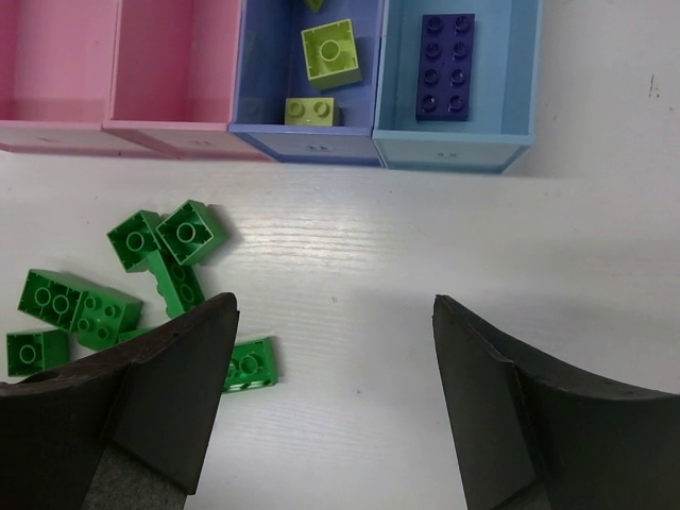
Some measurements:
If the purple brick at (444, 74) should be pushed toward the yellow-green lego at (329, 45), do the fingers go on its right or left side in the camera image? right
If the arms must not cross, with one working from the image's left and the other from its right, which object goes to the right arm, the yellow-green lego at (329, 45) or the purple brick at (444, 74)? the purple brick
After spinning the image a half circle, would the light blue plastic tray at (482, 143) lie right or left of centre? left
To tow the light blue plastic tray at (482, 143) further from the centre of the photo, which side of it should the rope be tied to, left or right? right
